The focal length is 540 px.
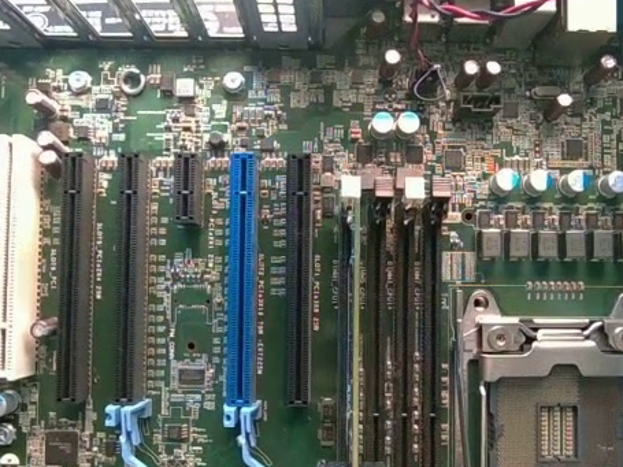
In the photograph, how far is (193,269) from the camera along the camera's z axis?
204 millimetres

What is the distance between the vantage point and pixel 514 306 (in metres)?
0.20

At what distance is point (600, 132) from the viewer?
20.6cm

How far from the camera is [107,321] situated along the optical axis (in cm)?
20.2

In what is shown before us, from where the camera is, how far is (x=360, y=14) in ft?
0.69

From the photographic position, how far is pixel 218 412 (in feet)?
0.65

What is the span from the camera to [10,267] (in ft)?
0.63

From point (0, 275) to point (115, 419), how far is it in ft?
0.21

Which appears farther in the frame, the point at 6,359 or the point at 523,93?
the point at 523,93

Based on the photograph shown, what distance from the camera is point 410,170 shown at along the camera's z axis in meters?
0.20

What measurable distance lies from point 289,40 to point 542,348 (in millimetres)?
147

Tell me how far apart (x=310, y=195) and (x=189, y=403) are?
89 millimetres

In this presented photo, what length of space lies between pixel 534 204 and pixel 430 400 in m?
0.08

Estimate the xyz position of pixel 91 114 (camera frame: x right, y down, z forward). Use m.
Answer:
(-0.084, -0.045, 0.211)

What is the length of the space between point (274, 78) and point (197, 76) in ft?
0.10

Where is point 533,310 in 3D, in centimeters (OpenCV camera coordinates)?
(8.3, 2.9, 19.8)

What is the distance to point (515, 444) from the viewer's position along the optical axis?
7.49 inches

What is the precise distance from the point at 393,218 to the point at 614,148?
0.297 feet

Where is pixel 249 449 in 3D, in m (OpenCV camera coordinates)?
(-0.022, 0.076, 0.184)
